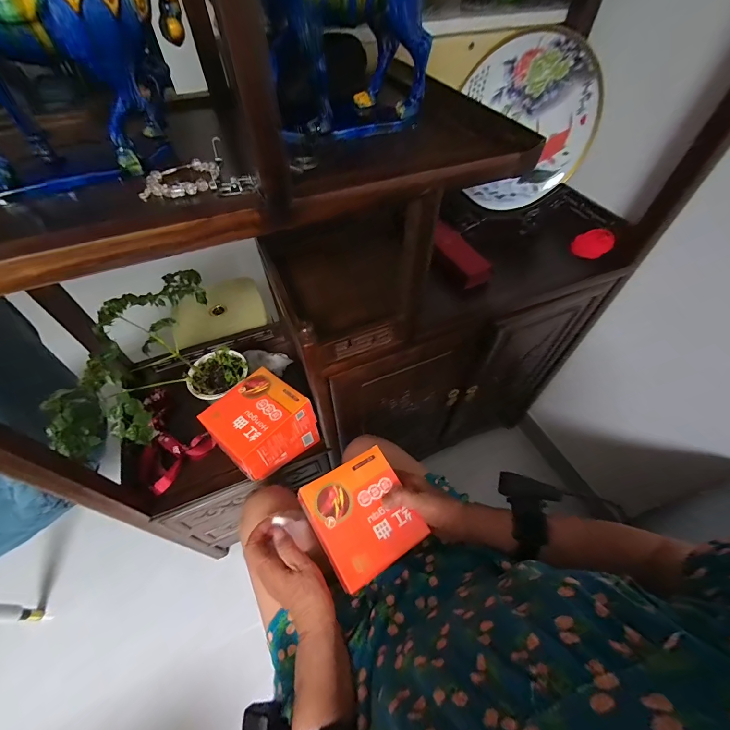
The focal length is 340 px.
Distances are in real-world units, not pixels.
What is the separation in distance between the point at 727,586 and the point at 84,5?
22.96 inches

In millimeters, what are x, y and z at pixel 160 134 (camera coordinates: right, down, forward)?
(-222, -250, 366)

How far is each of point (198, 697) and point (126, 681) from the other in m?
0.245

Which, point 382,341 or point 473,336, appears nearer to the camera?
point 382,341

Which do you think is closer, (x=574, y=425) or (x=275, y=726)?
(x=275, y=726)

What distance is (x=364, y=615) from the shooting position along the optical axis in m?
0.395

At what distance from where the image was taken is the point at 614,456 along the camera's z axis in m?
0.860

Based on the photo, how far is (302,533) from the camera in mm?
440

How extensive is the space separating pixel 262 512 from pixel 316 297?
37.0 cm

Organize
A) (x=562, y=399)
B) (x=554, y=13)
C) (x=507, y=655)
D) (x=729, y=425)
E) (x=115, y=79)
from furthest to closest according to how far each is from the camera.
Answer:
(x=562, y=399) → (x=729, y=425) → (x=554, y=13) → (x=115, y=79) → (x=507, y=655)

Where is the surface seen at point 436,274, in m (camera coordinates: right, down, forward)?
(0.129, -0.162, 0.608)

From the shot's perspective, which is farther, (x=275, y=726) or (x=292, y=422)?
(x=292, y=422)

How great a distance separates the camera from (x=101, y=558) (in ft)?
3.824

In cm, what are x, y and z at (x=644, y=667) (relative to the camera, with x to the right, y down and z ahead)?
(15.2, 16.4, 18.3)

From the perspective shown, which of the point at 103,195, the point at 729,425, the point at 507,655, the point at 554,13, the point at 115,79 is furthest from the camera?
the point at 729,425

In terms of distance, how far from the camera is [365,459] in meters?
0.455

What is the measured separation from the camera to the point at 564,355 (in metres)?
0.812

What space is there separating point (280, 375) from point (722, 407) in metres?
0.858

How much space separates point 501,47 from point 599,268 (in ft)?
1.357

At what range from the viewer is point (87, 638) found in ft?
3.782

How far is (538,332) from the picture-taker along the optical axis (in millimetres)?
712

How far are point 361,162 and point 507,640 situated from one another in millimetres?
491

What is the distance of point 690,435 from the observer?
0.720m
